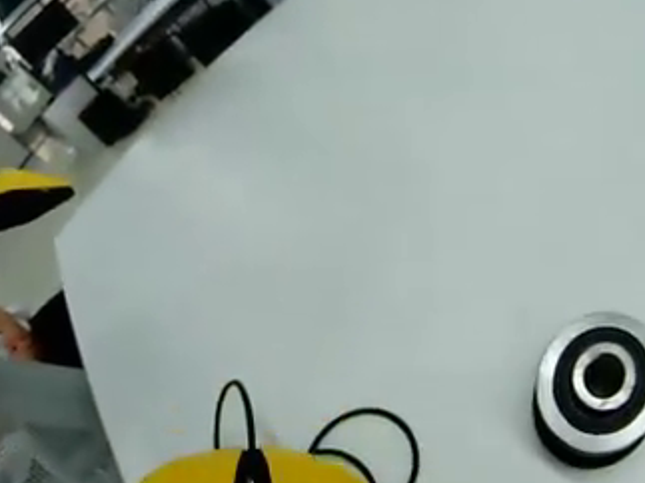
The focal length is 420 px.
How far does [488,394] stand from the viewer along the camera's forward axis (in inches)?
5.05

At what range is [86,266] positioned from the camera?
34.9cm

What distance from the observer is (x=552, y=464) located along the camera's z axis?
0.103 metres

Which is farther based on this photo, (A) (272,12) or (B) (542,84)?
(A) (272,12)

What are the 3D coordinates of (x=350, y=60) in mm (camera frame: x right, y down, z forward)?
(27, -147, 325)

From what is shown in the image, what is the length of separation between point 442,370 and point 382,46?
0.263 m

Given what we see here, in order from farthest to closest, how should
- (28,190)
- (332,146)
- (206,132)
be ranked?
(206,132) > (332,146) > (28,190)

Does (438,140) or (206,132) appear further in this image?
(206,132)

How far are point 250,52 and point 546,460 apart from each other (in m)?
0.499

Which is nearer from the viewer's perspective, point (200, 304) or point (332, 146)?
point (200, 304)

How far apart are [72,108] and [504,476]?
3.552 metres

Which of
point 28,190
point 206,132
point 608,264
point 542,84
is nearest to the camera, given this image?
point 608,264

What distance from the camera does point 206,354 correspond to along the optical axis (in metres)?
0.204

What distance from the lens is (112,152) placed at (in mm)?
3046

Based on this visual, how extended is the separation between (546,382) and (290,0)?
605 millimetres

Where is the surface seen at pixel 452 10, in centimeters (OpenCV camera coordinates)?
(11.2, -18.3, 29.4)

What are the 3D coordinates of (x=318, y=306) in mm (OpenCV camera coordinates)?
(-1, 29, 189)

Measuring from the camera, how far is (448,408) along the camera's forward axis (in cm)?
13.2

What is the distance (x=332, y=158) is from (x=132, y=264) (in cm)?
17.3

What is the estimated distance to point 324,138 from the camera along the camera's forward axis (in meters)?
0.272

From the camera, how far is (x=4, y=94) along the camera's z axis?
343.9cm

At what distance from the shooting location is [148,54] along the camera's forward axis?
273.0 cm

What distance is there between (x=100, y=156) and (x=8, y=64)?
202.3 centimetres
